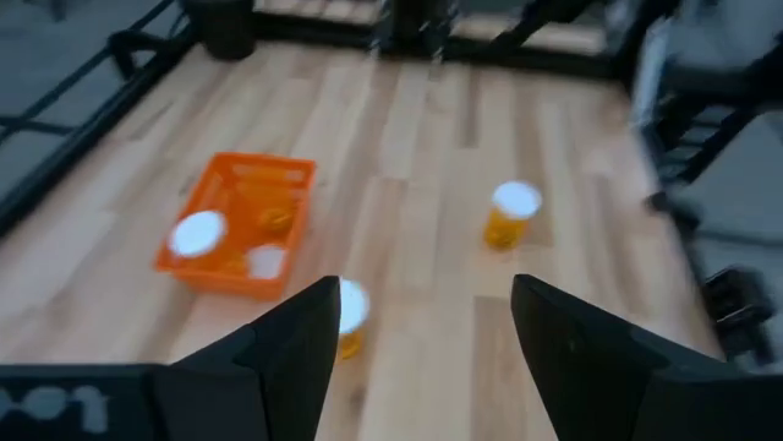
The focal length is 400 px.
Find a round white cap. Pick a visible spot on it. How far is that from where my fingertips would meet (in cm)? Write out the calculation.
Where the fingertips would meet: at (431, 293), depth ≈ 11.0 cm
Round white cap: at (355, 301), depth ≈ 31.2 cm
Ahead = object depth − fingertip depth = 31.2 − 11.0 = 20.2 cm
Right of the fingertips ≈ -4.1 cm
Down from the fingertips ≈ 4.2 cm
Straight-line distance = √(ahead² + right² + down²) = √(20.2² + (-4.1)² + 4.2²) = 21.0 cm
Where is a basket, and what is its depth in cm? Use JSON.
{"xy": [251, 183], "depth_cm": 43.9}
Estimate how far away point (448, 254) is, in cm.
42.7
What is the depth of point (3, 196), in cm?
42.3
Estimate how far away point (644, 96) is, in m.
0.591
